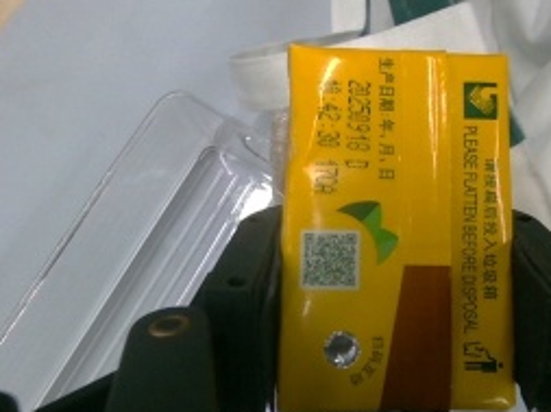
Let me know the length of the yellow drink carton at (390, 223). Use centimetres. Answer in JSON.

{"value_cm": 6.4}

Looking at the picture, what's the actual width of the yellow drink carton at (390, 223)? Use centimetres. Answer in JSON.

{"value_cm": 4.1}

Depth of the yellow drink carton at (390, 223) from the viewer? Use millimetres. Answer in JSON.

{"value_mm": 84}

